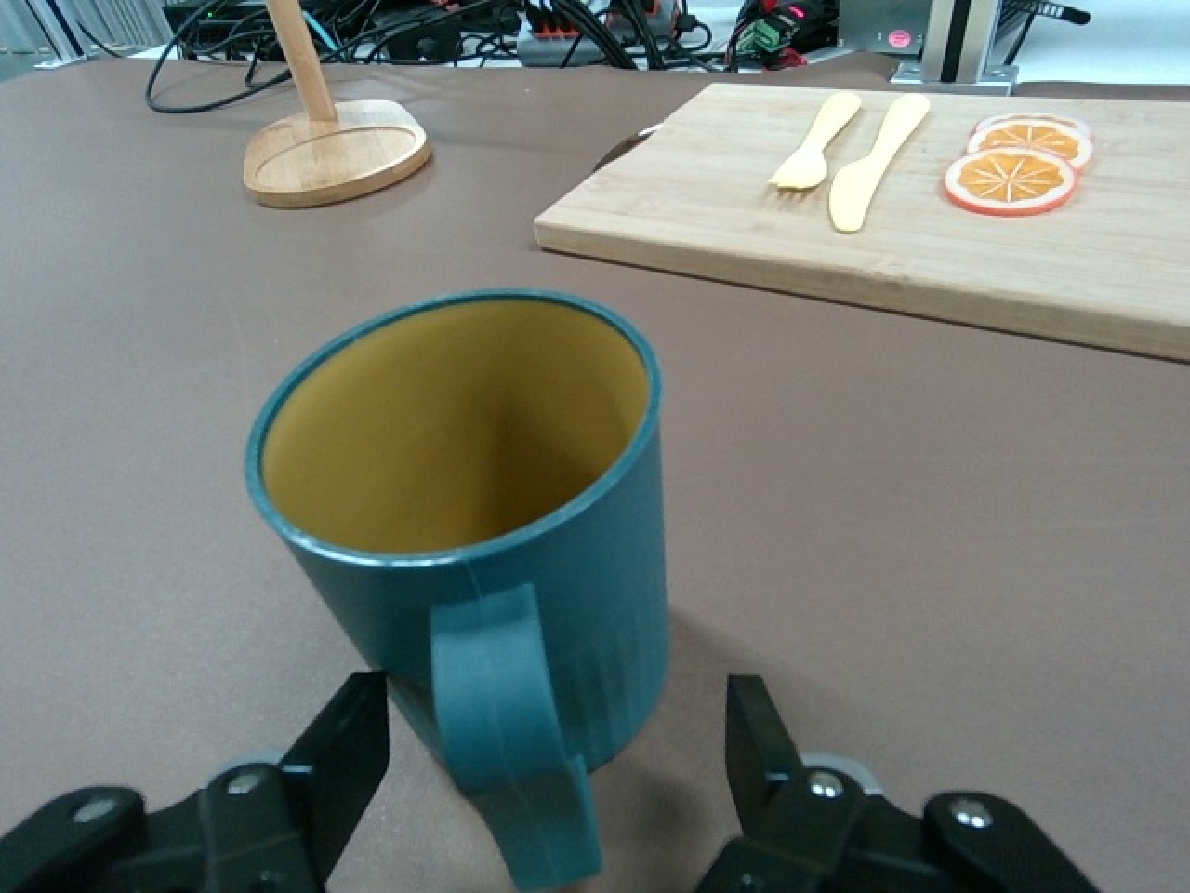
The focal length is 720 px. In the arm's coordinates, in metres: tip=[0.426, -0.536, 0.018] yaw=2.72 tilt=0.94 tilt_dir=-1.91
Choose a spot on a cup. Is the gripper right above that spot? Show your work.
Cup: pixel (452, 466)
Where the gripper would land: (572, 776)
Gap right in the image ≈ -0.025 m
Gap up in the image ≈ 0.060 m
Image right, in the arm's axes = (cos(yaw), sin(yaw)) = (cos(2.72), sin(2.72)) = (-0.912, 0.409)
Image up, in the arm's axes = (-sin(yaw), cos(yaw)) = (-0.409, -0.912)
Move = gap right × image right + gap up × image up = -0.025 × (-0.912, 0.409) + 0.060 × (-0.409, -0.912) = (-0.002, -0.065) m
New position = tip + move = (0.426, -0.536) + (-0.002, -0.065) = (0.424, -0.601) m
Distance to move = √((-0.002)² + (-0.065)²) = 0.065 m
Lined up (within 0.02 m)? 0.065 ≥ 0.02, so no
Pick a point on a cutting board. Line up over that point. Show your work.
Cutting board: pixel (1092, 270)
Where the gripper would land: (572, 776)
Gap right in the image ≈ 0.214 m
Gap up in the image ≈ 0.185 m
Image right, in the arm's axes = (cos(yaw), sin(yaw)) = (cos(2.72), sin(2.72)) = (-0.912, 0.409)
Image up, in the arm's axes = (-sin(yaw), cos(yaw)) = (-0.409, -0.912)
Move = gap right × image right + gap up × image up = 0.214 × (-0.912, 0.409) + 0.185 × (-0.409, -0.912) = (-0.271, -0.081) m
New position = tip + move = (0.426, -0.536) + (-0.271, -0.081) = (0.155, -0.617) m
Distance to move = √((-0.271)² + (-0.081)²) = 0.283 m
Lined up before moving (within 0.02 m)? 0.283 ≥ 0.02, so no
